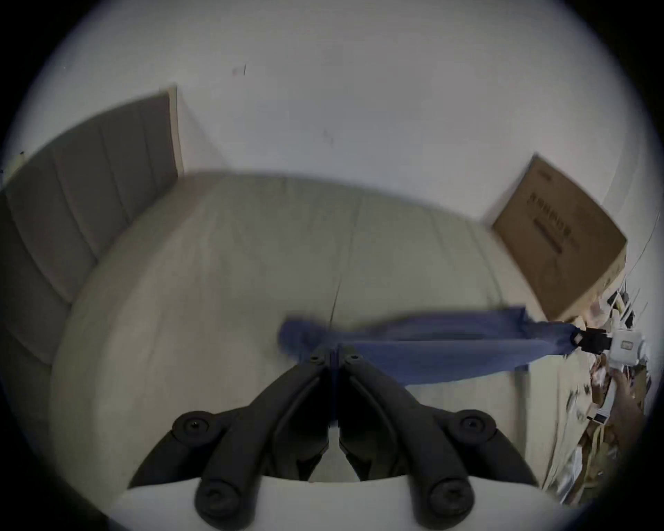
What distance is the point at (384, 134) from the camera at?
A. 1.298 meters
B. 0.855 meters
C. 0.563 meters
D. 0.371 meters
C
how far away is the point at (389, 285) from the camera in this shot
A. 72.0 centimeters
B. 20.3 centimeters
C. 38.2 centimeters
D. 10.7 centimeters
C
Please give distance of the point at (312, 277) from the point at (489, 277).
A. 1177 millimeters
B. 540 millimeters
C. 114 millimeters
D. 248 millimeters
B
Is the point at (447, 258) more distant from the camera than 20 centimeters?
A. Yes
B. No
A
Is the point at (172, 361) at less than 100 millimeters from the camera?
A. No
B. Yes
A
